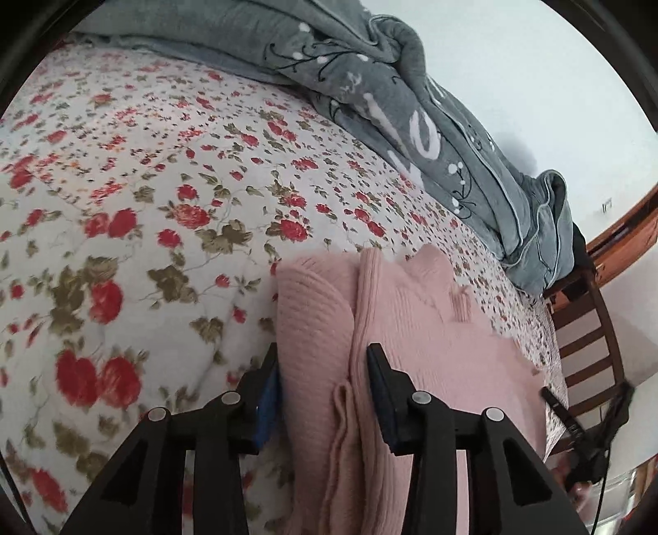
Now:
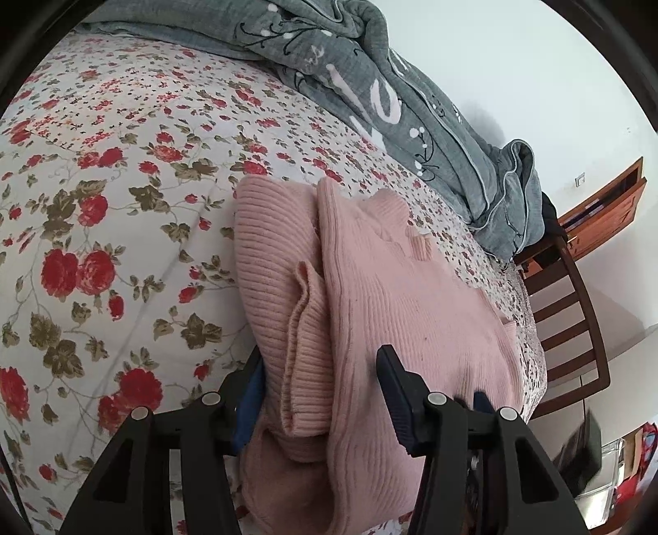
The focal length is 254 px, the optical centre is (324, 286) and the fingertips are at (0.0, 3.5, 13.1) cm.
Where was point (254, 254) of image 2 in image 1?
[299, 365]
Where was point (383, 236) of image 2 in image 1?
[427, 302]
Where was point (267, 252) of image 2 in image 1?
[313, 364]
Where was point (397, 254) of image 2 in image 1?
[437, 320]
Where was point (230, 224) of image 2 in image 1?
[268, 314]
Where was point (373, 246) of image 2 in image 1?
[414, 315]
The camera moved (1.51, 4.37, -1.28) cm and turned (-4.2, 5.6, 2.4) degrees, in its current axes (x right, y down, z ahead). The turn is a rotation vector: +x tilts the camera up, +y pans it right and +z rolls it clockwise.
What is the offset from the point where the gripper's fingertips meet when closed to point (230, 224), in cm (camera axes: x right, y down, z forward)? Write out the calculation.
Match in image 1: (268, 314)
Lens distortion: small
Corrected for the turn = (268, 314) rotated by (4.2, -5.6, -2.4) degrees = (243, 299)
Disparity in y = 299 - 224 = 75 px
Pixels from centre = 299 - 286 = 13 px
Depth = (focal length * move down - pixels from centre * move ahead) / disparity = (254 * 4.37 - 13 * (-1.28)) / 75 = (1109.98 - (-16.64)) / 75 = 1126.62 / 75 = 15.0 cm
Right of the camera: about -6.1 cm
Down from the camera: about -4.0 cm
Offset = (right, down, depth) - fingertips = (-6.1, -4.0, 15.0) - (0.0, 3.5, 13.1) = (-6.1, -7.5, 1.9) cm
Between the fingers? no
